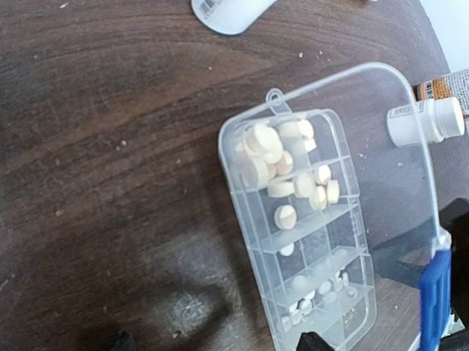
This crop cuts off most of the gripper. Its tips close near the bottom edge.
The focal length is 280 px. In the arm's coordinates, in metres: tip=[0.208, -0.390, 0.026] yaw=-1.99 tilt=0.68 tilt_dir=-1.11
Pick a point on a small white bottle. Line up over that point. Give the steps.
Small white bottle: at (440, 116)
Going straight down, the gripper lands at: (197, 333)
Error right in the image ≈ 0.158 m
Error up in the image ≈ 0.120 m
Image right, in the arm's axes = (cos(yaw), sin(yaw)) = (cos(-1.99), sin(-1.99)) = (-0.407, -0.913)
Image up, in the arm's axes = (-sin(yaw), cos(yaw)) = (0.913, -0.407)
Move = error right · image right + error up · image up = 0.158 · (-0.407, -0.913) + 0.120 · (0.913, -0.407) = (0.045, -0.193) m
Target = tip + move = (0.208, -0.390) + (0.045, -0.193) = (0.253, -0.583) m
Length of the move = √(0.045² + (-0.193)²) = 0.198 m
Lined up already (within 0.02 m)? 0.198 ≥ 0.02, so no
